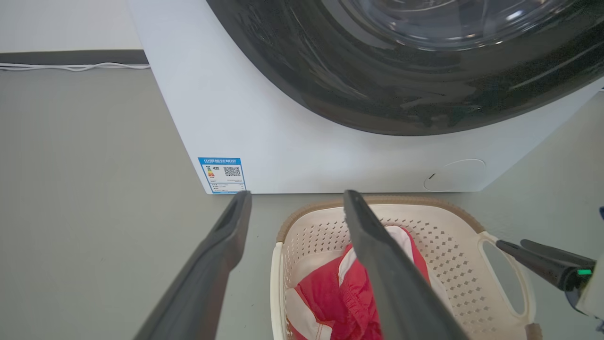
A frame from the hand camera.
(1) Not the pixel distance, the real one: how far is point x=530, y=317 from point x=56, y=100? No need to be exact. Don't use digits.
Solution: One thousand one hundred fifty-three millimetres
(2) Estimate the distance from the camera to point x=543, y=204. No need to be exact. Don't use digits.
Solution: Five hundred twenty-eight millimetres
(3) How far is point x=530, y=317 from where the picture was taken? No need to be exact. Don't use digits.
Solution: Two hundred forty-three millimetres
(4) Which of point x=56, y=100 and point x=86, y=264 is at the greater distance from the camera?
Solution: Point x=56, y=100
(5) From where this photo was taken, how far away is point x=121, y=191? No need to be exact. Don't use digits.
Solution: Four hundred eighty-seven millimetres
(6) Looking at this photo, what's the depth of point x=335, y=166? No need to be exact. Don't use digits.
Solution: Four hundred eight millimetres
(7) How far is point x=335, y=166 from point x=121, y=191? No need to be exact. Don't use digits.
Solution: Four hundred fifty-seven millimetres
